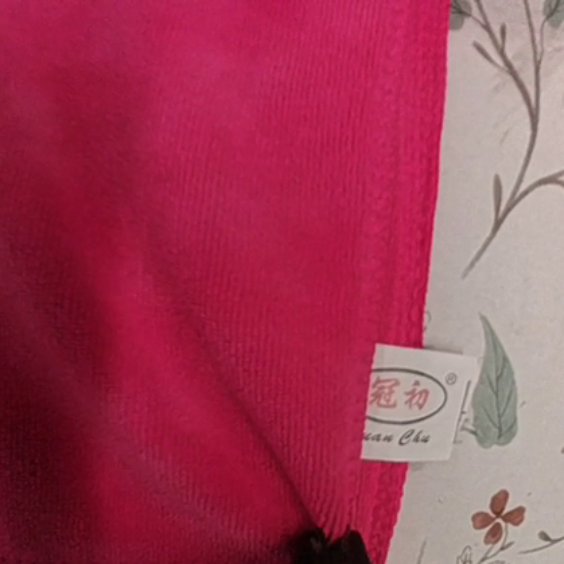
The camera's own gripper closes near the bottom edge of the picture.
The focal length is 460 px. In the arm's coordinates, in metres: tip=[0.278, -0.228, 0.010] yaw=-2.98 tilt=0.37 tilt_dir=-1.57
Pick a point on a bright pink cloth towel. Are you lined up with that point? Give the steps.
Bright pink cloth towel: at (170, 198)
Spot straight below the gripper: (331, 548)
Offset right in the image: about -0.031 m
Offset up in the image: about 0.076 m
Image right, in the arm's axes = (cos(yaw), sin(yaw)) = (cos(-2.98), sin(-2.98)) = (-0.987, -0.161)
Image up, in the arm's axes = (-sin(yaw), cos(yaw)) = (0.161, -0.987)
Move = offset right * image right + offset up * image up = -0.031 * (-0.987, -0.161) + 0.076 * (0.161, -0.987) = (0.043, -0.070) m
New position = tip + move = (0.278, -0.228) + (0.043, -0.070) = (0.321, -0.298) m
Length of the move = sqrt(0.043^2 + (-0.070)^2) = 0.082 m
Lined up (within 0.02 m)? 0.082 >= 0.02, so no
